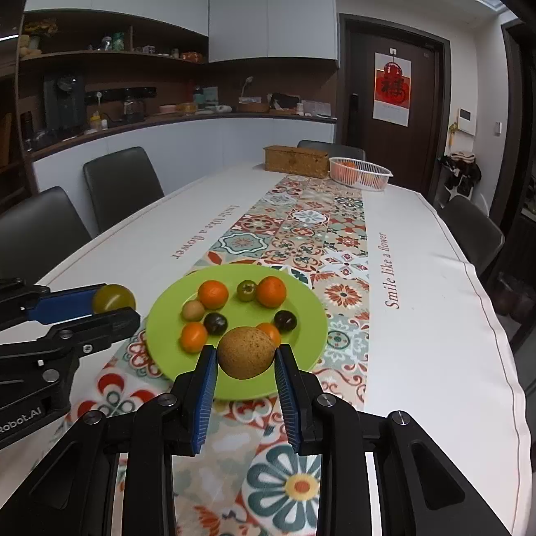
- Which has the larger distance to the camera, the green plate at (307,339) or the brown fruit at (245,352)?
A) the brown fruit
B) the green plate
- B) the green plate
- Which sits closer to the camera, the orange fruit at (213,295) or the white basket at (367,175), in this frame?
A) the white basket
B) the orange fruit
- B) the orange fruit
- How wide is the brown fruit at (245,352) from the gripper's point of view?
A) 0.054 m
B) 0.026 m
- B) 0.026 m
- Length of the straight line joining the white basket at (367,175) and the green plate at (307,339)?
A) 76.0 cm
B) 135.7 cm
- A) 76.0 cm
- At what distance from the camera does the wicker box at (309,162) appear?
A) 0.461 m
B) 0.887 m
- B) 0.887 m
